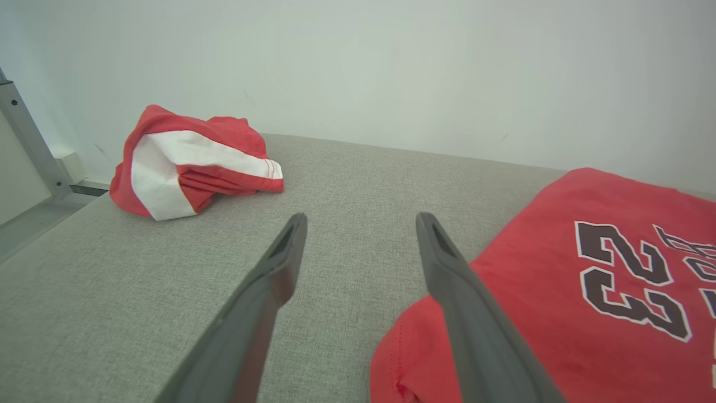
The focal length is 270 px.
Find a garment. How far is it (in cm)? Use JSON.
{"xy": [194, 158], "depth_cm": 24.2}
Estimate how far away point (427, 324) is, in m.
0.166
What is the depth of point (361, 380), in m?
0.166
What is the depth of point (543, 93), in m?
0.534
